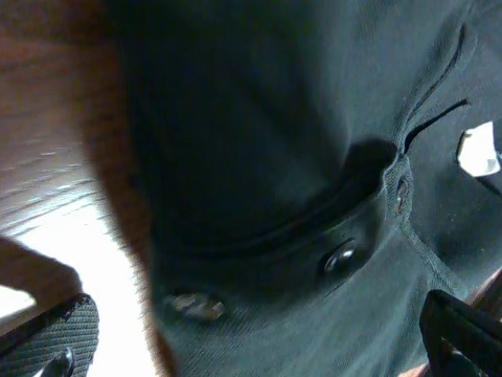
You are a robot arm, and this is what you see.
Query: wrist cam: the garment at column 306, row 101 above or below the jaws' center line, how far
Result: 6 centimetres up.
